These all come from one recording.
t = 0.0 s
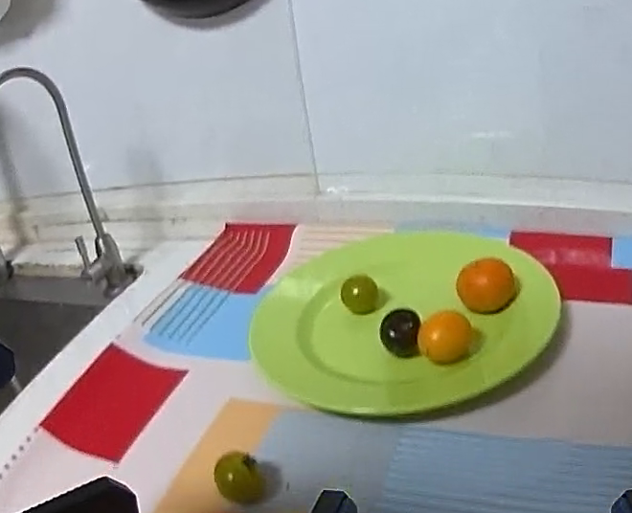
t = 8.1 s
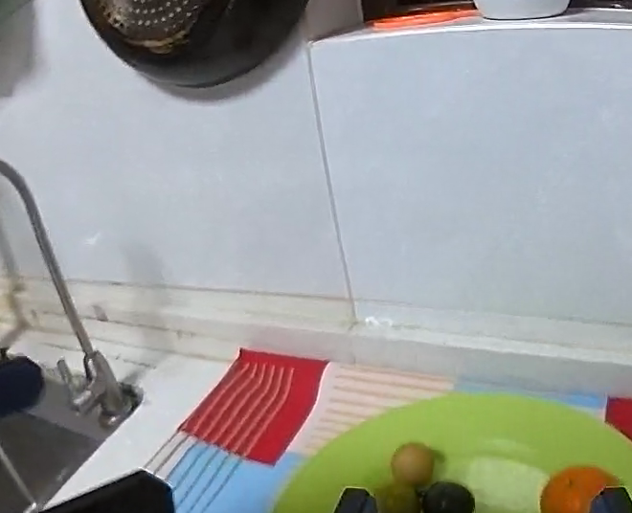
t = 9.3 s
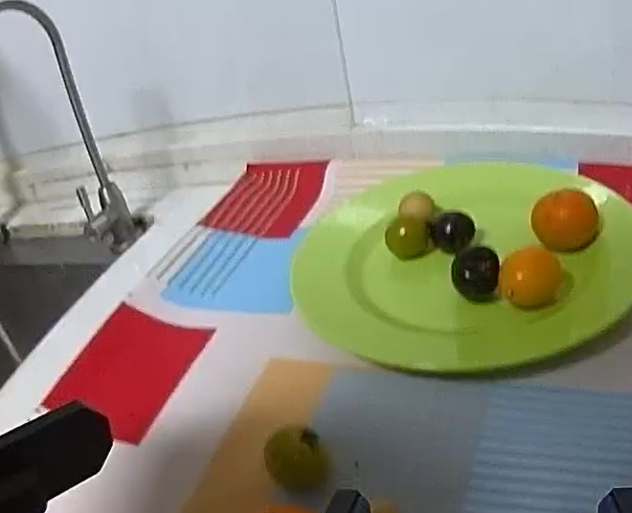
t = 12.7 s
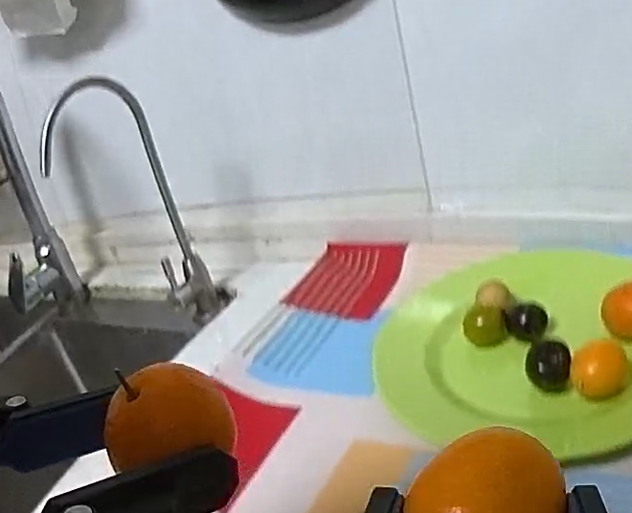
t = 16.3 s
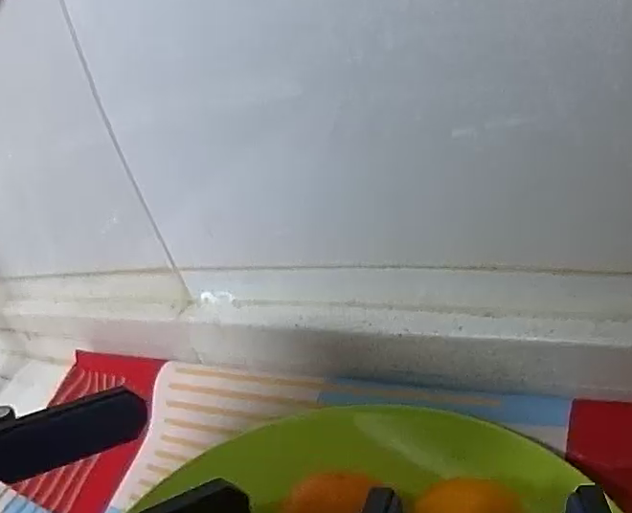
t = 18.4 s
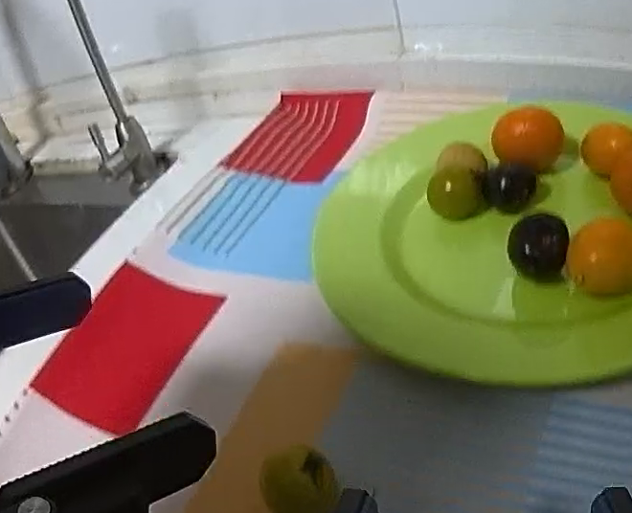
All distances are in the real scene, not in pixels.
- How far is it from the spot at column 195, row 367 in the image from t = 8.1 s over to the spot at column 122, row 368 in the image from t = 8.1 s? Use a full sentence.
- The spot at column 122, row 368 in the image from t = 8.1 s lies at a distance from the spot at column 195, row 367 in the image from t = 8.1 s of about 9 cm.
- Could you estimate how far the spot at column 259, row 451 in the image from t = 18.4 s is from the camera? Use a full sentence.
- The spot at column 259, row 451 in the image from t = 18.4 s sits 23 cm from the camera.
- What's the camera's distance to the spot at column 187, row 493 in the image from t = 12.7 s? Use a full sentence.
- The spot at column 187, row 493 in the image from t = 12.7 s is at a depth of 13 cm.
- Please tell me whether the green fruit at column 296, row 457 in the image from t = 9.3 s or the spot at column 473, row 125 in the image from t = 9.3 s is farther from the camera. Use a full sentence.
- As for the green fruit at column 296, row 457 in the image from t = 9.3 s and the spot at column 473, row 125 in the image from t = 9.3 s, the farther away is the spot at column 473, row 125 in the image from t = 9.3 s.
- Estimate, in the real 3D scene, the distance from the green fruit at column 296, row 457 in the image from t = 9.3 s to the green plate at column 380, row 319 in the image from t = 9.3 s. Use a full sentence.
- The distance of the green fruit at column 296, row 457 in the image from t = 9.3 s from the green plate at column 380, row 319 in the image from t = 9.3 s is about 11 cm.
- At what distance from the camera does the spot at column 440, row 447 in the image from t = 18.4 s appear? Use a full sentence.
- As far as I can tell, the spot at column 440, row 447 in the image from t = 18.4 s is 21 cm from the camera.
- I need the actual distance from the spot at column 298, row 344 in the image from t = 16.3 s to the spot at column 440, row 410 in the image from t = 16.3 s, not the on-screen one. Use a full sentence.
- A straight line from the spot at column 298, row 344 in the image from t = 16.3 s to the spot at column 440, row 410 in the image from t = 16.3 s would be 7 cm long.
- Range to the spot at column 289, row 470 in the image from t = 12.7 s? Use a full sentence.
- The distance between the lens and the spot at column 289, row 470 in the image from t = 12.7 s is 33 cm.
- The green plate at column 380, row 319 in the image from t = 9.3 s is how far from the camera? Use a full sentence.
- The green plate at column 380, row 319 in the image from t = 9.3 s is at a depth of 32 cm.
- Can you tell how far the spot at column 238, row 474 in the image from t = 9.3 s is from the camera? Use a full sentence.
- From where the picture was taken, the spot at column 238, row 474 in the image from t = 9.3 s is about 26 cm away.
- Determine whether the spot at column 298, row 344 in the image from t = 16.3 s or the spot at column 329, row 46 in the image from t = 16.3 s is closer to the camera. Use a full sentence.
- Measured from the camera, the closer of the spot at column 298, row 344 in the image from t = 16.3 s and the spot at column 329, row 46 in the image from t = 16.3 s is the spot at column 329, row 46 in the image from t = 16.3 s.
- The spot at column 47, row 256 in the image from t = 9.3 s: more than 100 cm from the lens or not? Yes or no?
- No
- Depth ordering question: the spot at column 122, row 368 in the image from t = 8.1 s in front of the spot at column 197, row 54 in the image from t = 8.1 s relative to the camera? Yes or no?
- No
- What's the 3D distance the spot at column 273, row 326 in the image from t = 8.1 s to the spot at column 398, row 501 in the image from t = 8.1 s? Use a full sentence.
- A straight line from the spot at column 273, row 326 in the image from t = 8.1 s to the spot at column 398, row 501 in the image from t = 8.1 s would be 20 cm long.
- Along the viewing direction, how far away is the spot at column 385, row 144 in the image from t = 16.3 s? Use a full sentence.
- From where the picture was taken, the spot at column 385, row 144 in the image from t = 16.3 s is about 19 cm away.
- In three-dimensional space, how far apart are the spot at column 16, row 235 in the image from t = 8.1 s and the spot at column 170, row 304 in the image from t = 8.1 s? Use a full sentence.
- The spot at column 16, row 235 in the image from t = 8.1 s and the spot at column 170, row 304 in the image from t = 8.1 s sit about 27 cm from each other.
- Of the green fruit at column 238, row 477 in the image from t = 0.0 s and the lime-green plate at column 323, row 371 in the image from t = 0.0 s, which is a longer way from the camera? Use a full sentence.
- Of the green fruit at column 238, row 477 in the image from t = 0.0 s and the lime-green plate at column 323, row 371 in the image from t = 0.0 s, the one farther from the camera is the lime-green plate.
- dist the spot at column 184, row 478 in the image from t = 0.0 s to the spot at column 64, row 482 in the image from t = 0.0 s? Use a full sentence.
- The distance separating the spot at column 184, row 478 in the image from t = 0.0 s and the spot at column 64, row 482 in the image from t = 0.0 s is roughly 9 cm.
